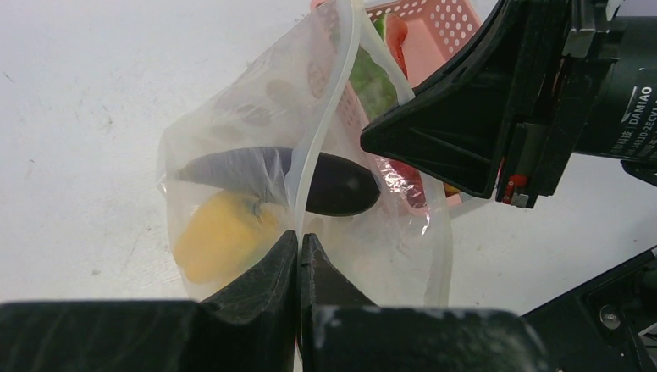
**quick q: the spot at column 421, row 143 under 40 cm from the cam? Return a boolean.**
true

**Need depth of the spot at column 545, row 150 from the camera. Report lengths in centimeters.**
15.3 cm

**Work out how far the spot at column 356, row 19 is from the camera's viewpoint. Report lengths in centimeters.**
16.7 cm

